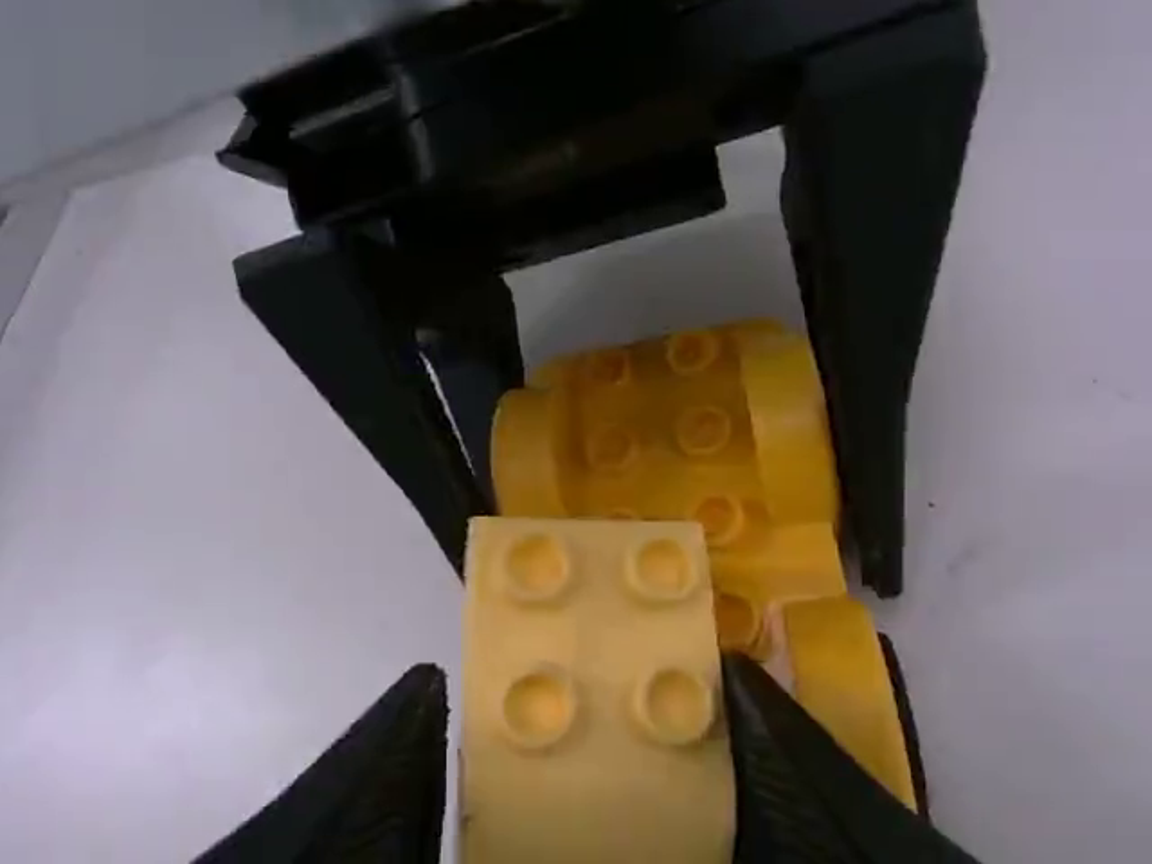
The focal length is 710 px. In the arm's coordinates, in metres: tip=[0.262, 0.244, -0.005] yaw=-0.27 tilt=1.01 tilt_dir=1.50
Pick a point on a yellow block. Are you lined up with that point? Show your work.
Yellow block: at (591, 621)
Spot straight below the gripper: (583, 699)
Error right in the picture ≈ 0.005 m
Error up in the picture ≈ 0.007 m
Picture right, in the arm's axes = (cos(yaw), sin(yaw)) = (cos(-0.27), sin(-0.27)) = (0.964, -0.267)
Picture up, in the arm's axes = (-sin(yaw), cos(yaw)) = (0.267, 0.964)
Move = error right * picture right + error up * picture up = 0.005 * (0.964, -0.267) + 0.007 * (0.267, 0.964) = (0.007, 0.005) m
Goal = tip + move = (0.262, 0.244) + (0.007, 0.005) = (0.269, 0.249) m
Length of the move = sqrt(0.007^2 + 0.005^2) = 0.009 m
Lined up (within 0.02 m)? 0.009 < 0.02, so yes
